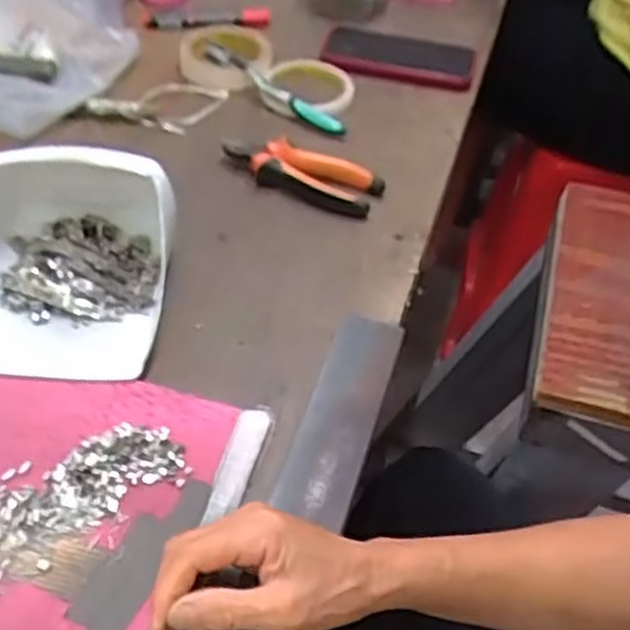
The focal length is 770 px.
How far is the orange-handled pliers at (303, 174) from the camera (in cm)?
71.5
